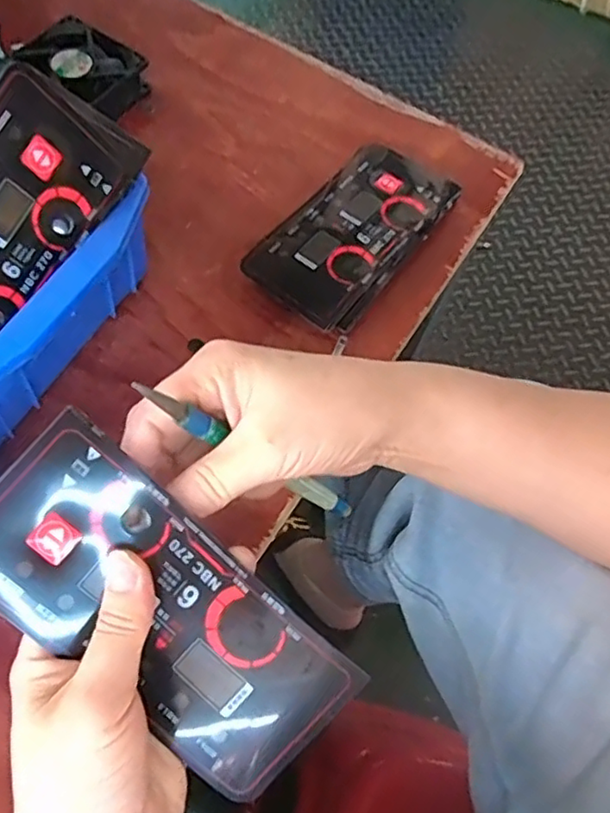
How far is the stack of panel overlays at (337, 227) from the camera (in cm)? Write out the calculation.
Edges: (410, 158), (285, 306)
Real span ≈ 13.0 cm
Span in pixels = √((410 - 285)² + (306 - 158)²) = 194 px
Focal length ≈ 630 px
Depth = focal length × real span / span in pixels = 630 × 13.0 / 194 = 42.2 cm
